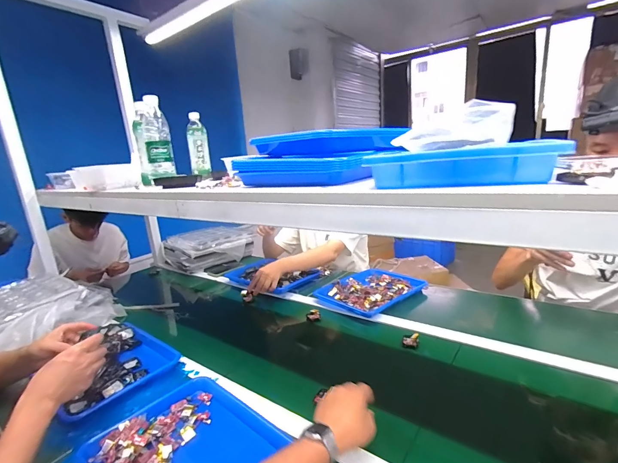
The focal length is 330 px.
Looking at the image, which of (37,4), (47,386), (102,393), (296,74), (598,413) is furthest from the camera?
(296,74)

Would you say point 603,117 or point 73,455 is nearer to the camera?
point 73,455

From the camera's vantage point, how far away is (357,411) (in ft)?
1.556

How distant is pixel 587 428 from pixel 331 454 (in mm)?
831

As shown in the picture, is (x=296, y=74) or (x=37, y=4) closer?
(x=37, y=4)

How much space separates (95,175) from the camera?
0.864 m

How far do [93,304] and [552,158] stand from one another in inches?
44.07

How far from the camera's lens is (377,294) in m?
1.004

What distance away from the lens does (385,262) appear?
2602 mm

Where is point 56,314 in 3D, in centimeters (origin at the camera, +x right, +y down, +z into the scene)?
(-67.7, 22.4, 85.2)

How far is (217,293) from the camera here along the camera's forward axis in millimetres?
1402

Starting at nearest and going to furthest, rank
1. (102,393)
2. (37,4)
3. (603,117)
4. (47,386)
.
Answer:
(47,386), (102,393), (603,117), (37,4)

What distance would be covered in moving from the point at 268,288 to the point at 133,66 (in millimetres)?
1007

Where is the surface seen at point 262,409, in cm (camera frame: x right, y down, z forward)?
(-10.4, 39.2, 70.6)

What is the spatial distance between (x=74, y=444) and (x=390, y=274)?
940mm

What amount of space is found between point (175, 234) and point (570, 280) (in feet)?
4.808

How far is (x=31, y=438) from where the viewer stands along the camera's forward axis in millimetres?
491

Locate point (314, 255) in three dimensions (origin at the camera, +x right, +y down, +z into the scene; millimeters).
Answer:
(18, 89, 1159)

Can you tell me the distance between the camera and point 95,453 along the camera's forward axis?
52.6 cm

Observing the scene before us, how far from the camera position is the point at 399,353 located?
3.945 ft

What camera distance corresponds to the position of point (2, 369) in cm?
66.8

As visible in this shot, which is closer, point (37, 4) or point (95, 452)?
point (95, 452)

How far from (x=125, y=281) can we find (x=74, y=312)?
85.6cm
